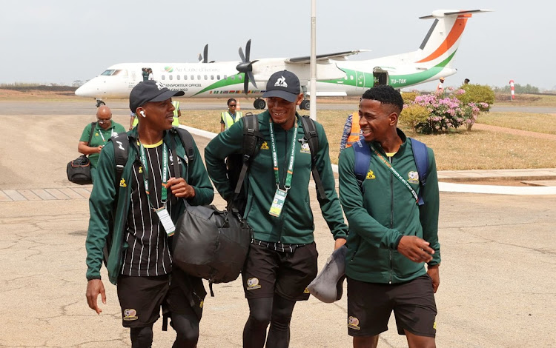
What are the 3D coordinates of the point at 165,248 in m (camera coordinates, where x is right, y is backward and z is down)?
(-0.64, -4.25, 0.43)

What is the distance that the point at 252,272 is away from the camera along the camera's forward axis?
4555mm

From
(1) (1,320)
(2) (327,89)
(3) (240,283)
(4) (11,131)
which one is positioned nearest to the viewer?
(1) (1,320)

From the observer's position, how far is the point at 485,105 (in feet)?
101

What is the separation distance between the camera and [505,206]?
13055 millimetres

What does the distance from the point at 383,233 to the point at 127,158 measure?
1.48 metres

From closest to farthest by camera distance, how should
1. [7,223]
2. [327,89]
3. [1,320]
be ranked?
[1,320], [7,223], [327,89]

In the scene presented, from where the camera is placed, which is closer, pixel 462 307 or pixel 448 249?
pixel 462 307

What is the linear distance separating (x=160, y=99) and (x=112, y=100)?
6617 centimetres

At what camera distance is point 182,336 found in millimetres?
4277

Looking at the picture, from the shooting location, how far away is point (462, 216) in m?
12.0

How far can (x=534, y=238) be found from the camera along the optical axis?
32.9ft

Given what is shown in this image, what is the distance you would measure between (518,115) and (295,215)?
129ft

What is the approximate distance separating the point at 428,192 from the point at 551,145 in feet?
69.6

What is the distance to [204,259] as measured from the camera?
13.6 ft

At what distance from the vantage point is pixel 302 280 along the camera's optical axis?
4.66m

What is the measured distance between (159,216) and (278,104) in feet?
3.35

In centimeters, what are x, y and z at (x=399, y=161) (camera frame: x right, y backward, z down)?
(68, -418, -7)

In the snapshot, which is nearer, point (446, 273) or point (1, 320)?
point (1, 320)

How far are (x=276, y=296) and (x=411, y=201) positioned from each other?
1141 mm

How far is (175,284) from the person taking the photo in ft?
14.2

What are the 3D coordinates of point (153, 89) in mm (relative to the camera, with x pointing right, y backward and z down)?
(-708, -4250, -484)

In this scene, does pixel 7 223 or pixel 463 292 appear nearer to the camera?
pixel 463 292
